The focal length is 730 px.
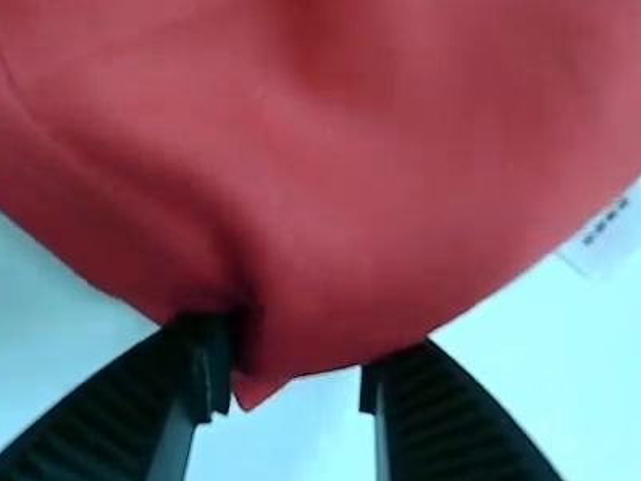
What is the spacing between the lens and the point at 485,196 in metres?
0.133

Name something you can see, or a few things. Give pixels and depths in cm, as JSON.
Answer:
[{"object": "red shirt", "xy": [286, 84], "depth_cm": 12.2}, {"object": "small white label", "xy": [603, 233], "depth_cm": 13.4}]

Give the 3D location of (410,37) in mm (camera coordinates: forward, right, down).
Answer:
(124, 15, -34)

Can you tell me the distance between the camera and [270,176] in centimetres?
12.2

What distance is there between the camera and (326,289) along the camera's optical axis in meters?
0.128

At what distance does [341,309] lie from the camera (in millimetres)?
130

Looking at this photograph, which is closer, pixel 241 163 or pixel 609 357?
pixel 241 163

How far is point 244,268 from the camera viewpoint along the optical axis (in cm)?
12.6

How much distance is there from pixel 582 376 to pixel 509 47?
2.62 inches

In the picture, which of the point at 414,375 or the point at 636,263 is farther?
the point at 636,263

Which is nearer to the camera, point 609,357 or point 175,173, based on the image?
point 175,173

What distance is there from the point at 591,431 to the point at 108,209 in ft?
0.356

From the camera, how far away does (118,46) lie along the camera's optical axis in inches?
4.39

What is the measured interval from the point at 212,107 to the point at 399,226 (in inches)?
1.55

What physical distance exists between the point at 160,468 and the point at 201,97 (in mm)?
58

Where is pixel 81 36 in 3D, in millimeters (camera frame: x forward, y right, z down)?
(109, -37, -31)

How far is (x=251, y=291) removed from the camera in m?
0.128

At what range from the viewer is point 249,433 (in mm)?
149
